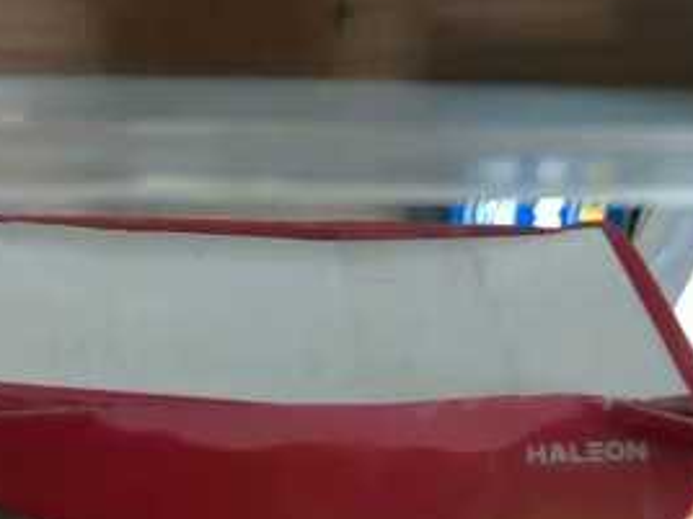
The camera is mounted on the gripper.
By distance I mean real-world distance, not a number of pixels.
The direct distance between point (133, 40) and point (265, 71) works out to 3 cm.
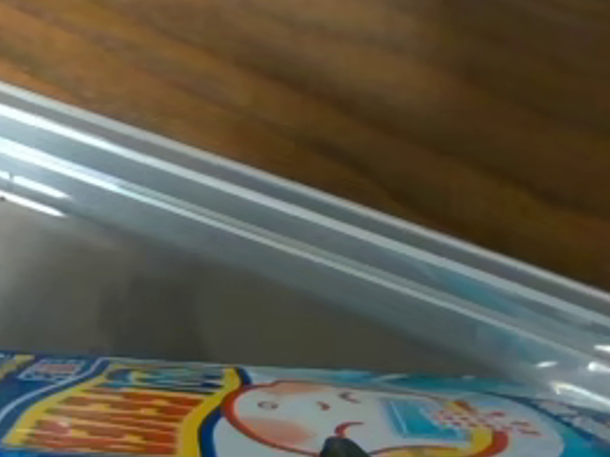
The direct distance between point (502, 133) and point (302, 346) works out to 9 cm.
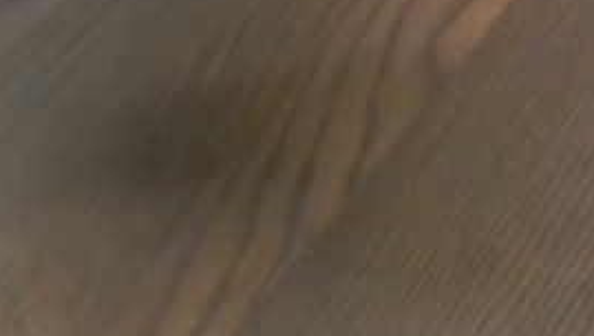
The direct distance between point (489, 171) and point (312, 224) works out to 9 cm.
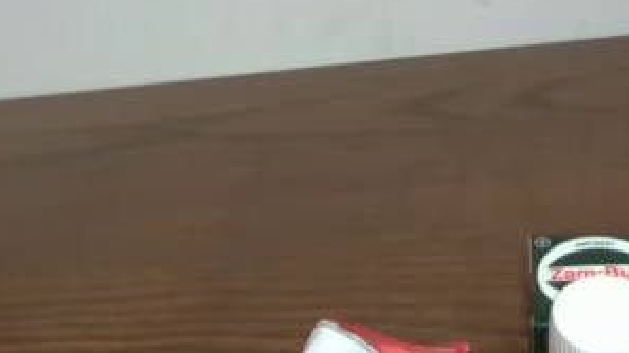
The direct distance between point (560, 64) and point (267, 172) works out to 25 cm.
